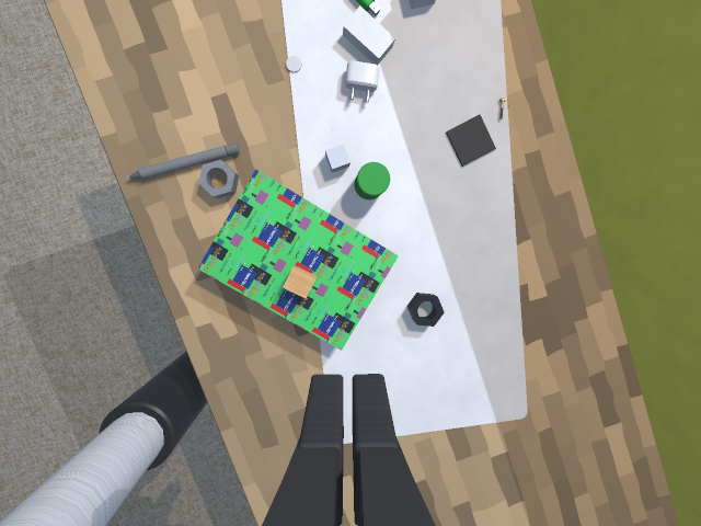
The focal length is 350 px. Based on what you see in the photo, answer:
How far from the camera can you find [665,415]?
741mm

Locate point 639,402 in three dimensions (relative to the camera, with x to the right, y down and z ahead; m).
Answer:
(0.409, 0.198, 0.490)

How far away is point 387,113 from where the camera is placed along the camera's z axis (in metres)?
0.436

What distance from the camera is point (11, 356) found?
1.062 metres

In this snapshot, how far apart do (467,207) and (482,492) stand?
0.396 metres

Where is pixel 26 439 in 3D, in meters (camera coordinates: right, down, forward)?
(-1.014, 0.554, 1.083)

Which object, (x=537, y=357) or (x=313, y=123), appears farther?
(x=537, y=357)

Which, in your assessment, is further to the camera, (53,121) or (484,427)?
(53,121)

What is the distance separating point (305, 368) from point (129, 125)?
37.0 centimetres

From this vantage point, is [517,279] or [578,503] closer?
[517,279]

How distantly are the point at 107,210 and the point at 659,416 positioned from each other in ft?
5.014

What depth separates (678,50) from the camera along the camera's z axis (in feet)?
1.599

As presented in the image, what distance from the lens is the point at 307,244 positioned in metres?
0.406

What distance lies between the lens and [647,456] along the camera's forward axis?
0.497m

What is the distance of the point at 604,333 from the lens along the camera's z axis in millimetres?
478

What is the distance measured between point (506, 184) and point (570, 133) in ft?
1.351

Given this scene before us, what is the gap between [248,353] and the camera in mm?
447

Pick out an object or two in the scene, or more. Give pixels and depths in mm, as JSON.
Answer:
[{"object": "block", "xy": [299, 282], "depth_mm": 388}, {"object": "nut", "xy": [432, 316], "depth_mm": 447}, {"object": "cylinder", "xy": [371, 181], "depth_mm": 395}, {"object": "marker", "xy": [185, 161], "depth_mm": 412}, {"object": "book", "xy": [303, 242], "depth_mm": 405}, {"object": "plug", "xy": [362, 78], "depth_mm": 411}]
